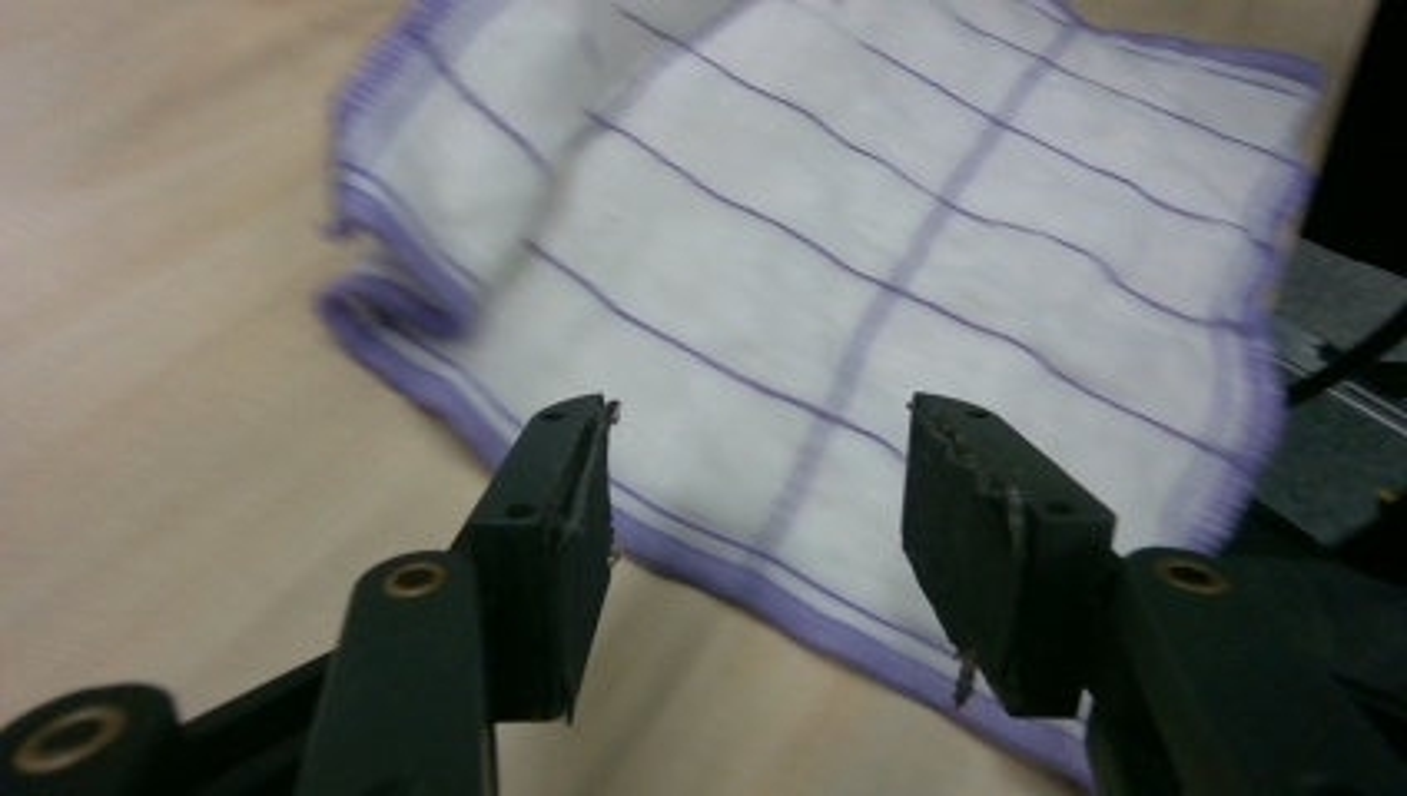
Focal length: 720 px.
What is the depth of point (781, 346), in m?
0.166
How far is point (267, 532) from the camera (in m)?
0.128
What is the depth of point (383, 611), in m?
0.062
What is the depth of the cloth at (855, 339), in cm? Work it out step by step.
Actual size: about 23.4 cm
Opposite edges: (341, 282), (1277, 386)
Size in pixels = sqrt((1277 - 341)^2 + (386 - 282)^2) = 942 px
Distance from the camera = focal length * actual size / size in pixels = 720 * 23.4 / 942 = 17.9 cm
